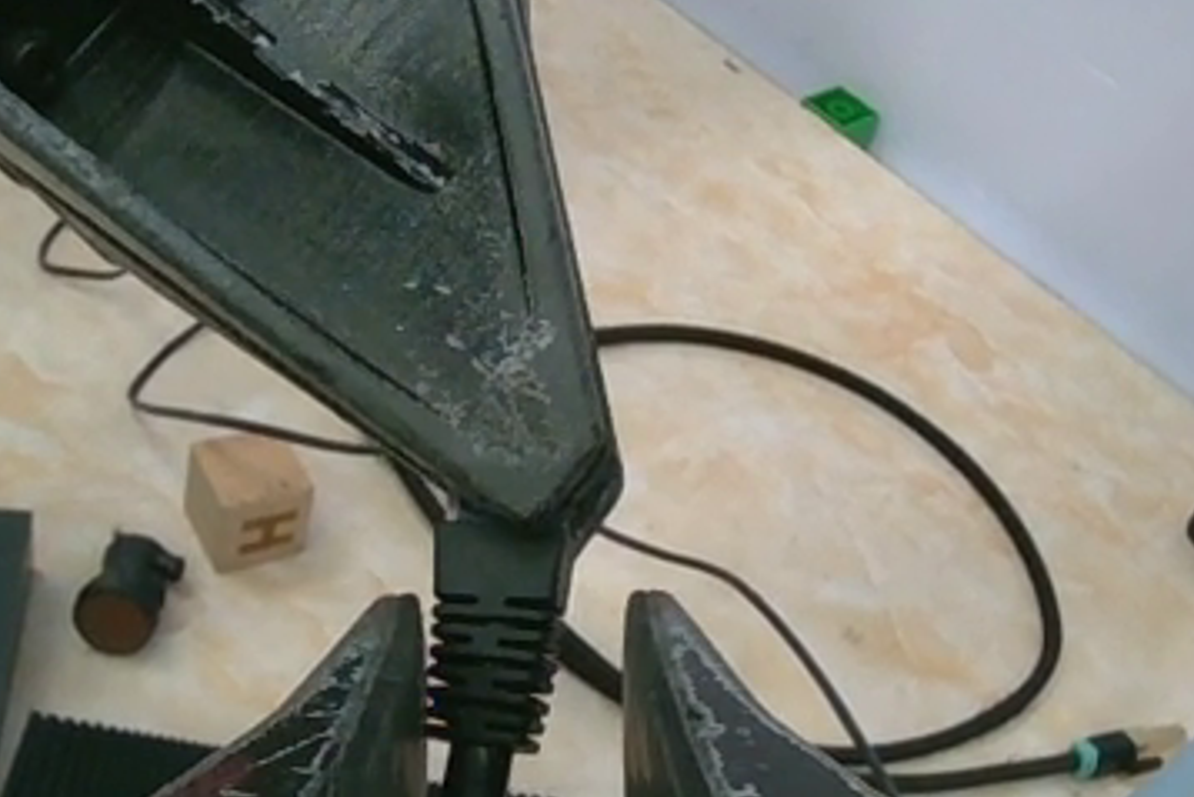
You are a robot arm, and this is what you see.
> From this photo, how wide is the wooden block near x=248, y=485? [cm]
About 3.9 centimeters.
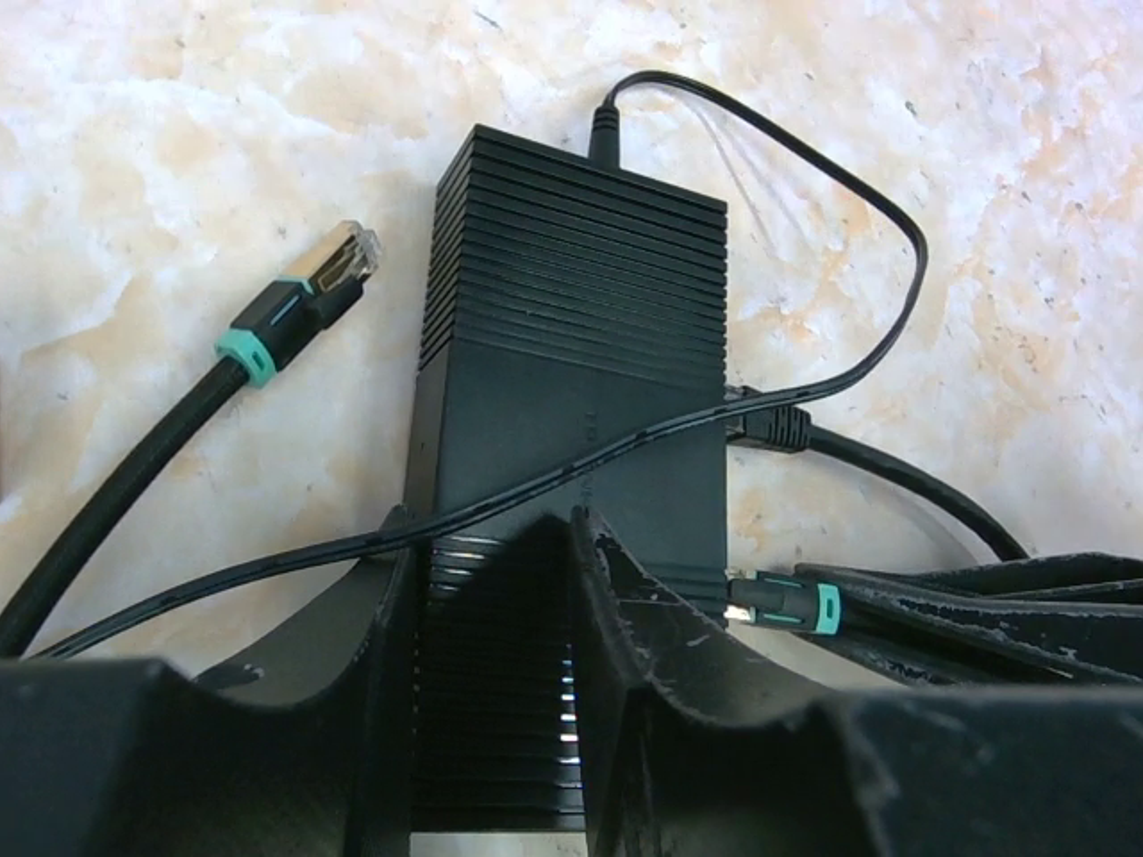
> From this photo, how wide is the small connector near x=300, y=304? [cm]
About 1.4 centimeters.
